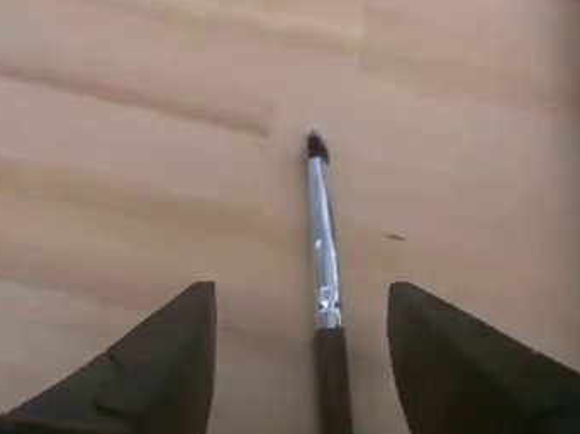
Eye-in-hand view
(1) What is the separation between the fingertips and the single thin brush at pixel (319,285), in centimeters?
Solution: 2.3
